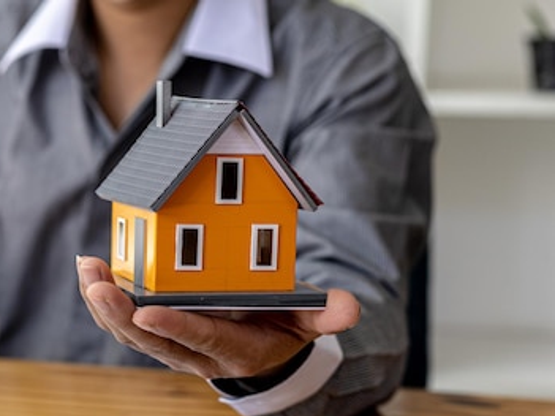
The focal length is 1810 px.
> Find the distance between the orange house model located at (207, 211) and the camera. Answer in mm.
1010 mm
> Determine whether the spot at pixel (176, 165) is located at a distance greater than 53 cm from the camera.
yep
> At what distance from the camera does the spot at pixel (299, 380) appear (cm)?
116.2 cm
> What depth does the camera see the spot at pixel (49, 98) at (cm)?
163.0 cm
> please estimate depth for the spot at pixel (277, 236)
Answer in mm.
1015 mm
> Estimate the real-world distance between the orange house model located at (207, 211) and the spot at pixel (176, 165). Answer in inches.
1.3 in
